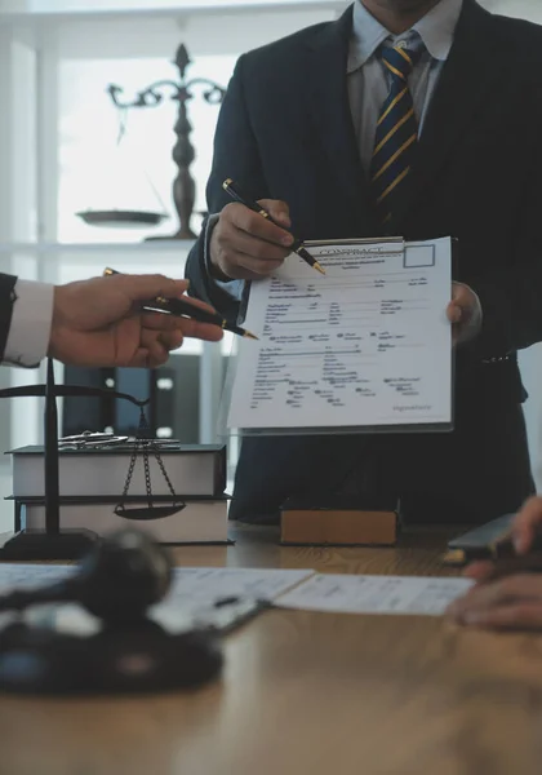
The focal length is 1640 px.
The image puts the black pen at x=187, y=311 at a depth of 1.6 m.
Side to side, the width of the clipboard at x=337, y=426 is about 0.2 m.
The longest side of the thick book at x=107, y=522 is approximately 0.2 m.
The estimated depth of the clipboard at x=337, y=426 from the camera is 1.6 m.
